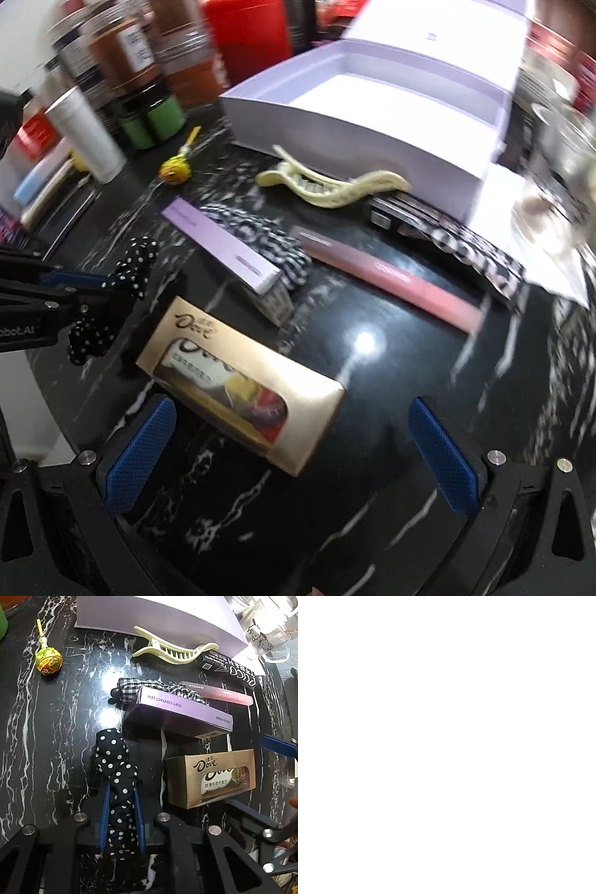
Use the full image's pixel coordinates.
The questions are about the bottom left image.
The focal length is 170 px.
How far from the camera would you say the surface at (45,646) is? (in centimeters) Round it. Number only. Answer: 12
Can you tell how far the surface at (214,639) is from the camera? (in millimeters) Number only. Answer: 173
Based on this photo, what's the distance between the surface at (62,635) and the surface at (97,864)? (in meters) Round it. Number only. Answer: 0.25
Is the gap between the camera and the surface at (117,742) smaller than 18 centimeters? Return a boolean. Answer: True
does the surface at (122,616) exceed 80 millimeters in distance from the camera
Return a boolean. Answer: True
